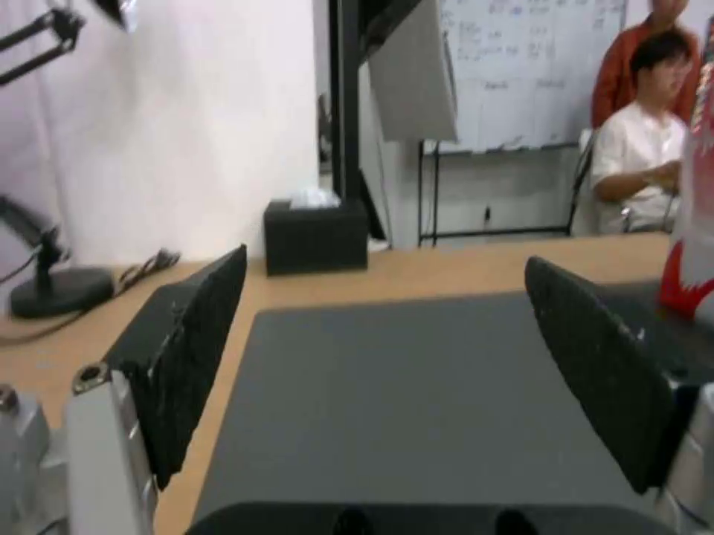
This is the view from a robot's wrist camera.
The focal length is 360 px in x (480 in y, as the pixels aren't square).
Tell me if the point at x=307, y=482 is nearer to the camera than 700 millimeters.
yes
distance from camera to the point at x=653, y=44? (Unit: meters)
1.901 meters
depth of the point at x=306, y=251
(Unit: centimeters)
69.7 centimeters
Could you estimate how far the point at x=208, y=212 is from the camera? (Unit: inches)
30.7 inches
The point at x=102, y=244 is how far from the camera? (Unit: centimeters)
75.8 centimeters
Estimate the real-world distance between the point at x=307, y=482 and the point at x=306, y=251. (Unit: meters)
0.428 meters
